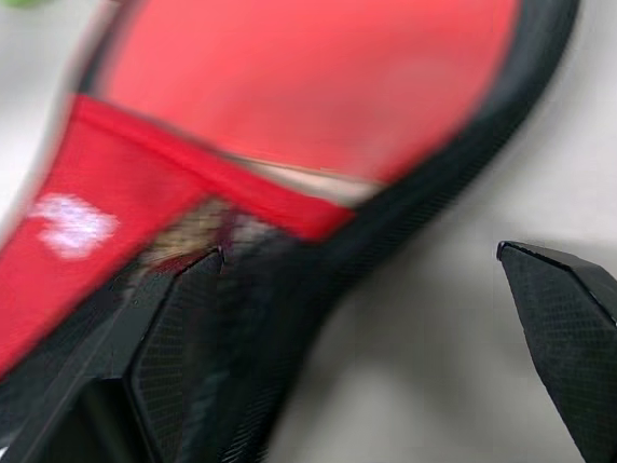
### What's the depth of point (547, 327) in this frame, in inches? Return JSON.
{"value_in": 3}

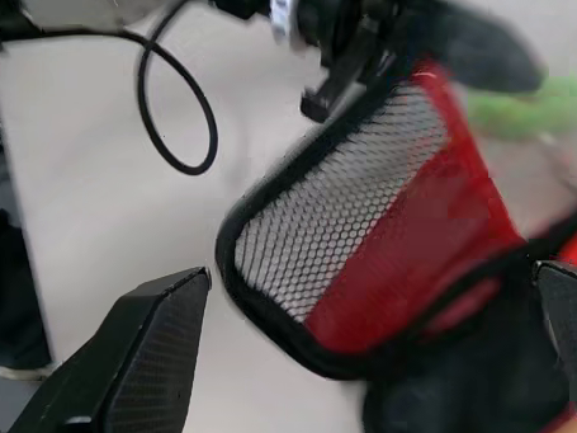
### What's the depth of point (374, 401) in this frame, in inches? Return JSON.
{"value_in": 9}

